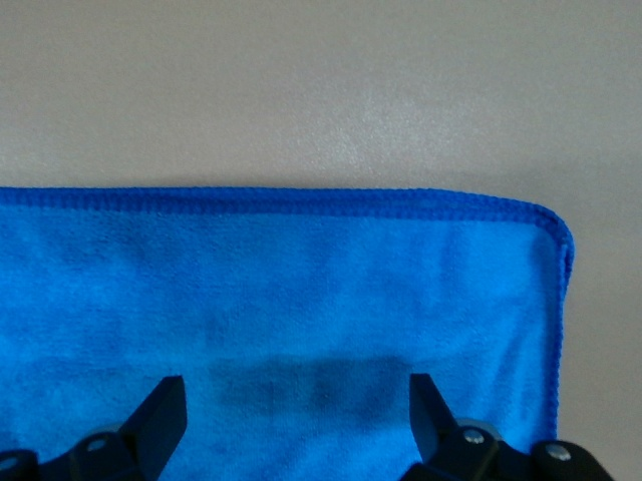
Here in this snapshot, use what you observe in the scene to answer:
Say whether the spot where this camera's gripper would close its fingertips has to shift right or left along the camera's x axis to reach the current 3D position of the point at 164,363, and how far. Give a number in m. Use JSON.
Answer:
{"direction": "left", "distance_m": 0.054}

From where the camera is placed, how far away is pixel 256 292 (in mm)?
154

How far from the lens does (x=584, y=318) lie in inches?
6.43

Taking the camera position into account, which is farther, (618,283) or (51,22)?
(618,283)

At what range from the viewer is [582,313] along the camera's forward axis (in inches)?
6.42

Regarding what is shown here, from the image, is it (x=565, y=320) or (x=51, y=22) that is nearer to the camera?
(x=51, y=22)

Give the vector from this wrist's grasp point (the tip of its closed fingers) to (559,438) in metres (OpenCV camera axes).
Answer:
(0.116, 0.028, 0.007)

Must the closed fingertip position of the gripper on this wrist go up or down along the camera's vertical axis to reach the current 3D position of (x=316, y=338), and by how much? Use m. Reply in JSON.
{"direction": "up", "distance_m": 0.021}

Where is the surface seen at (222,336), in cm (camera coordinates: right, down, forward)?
(-4.1, 3.8, 15.5)

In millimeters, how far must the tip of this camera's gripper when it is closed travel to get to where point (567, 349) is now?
116

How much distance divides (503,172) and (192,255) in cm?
12.7

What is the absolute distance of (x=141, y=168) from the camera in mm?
149

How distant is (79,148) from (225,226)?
0.062 m

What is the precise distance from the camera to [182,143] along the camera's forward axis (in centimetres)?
14.8

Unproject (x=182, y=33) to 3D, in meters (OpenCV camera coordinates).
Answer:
(-0.052, -0.077, 0.142)

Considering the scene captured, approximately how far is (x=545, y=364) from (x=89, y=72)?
0.214 m

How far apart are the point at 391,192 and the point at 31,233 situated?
0.140m

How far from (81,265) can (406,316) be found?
13.0 cm

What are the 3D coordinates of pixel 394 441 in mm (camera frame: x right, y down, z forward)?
(30, 85, 164)

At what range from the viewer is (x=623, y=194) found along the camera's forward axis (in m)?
0.157

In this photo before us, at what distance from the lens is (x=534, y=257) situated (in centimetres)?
15.7

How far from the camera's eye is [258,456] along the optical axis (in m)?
0.162

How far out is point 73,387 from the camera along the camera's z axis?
0.511ft

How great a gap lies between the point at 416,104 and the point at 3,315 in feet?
0.593
